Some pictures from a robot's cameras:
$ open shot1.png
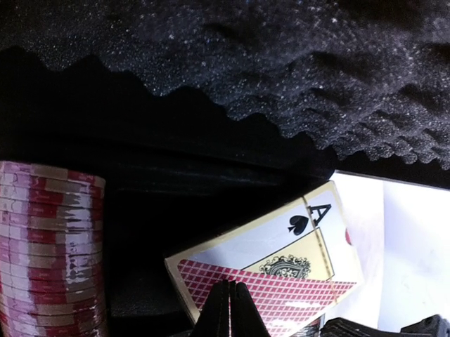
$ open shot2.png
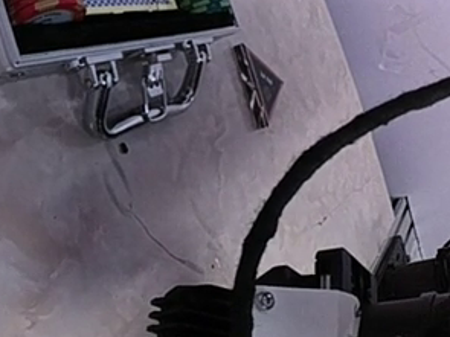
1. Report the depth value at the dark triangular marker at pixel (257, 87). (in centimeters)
42.5 centimeters
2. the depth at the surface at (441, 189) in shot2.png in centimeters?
76.6 centimeters
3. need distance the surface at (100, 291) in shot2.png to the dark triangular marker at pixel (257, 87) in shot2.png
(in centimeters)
22.9 centimeters
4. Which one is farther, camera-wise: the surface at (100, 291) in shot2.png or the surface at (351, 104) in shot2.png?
The surface at (351, 104) in shot2.png
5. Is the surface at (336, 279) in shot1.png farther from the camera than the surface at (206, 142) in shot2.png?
No
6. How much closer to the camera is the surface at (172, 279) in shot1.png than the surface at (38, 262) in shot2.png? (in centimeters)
13.3 centimeters
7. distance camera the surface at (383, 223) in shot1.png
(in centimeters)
40.2 centimeters
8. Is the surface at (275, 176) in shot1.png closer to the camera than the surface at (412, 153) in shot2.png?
Yes
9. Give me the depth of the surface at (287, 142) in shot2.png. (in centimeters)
46.9 centimeters
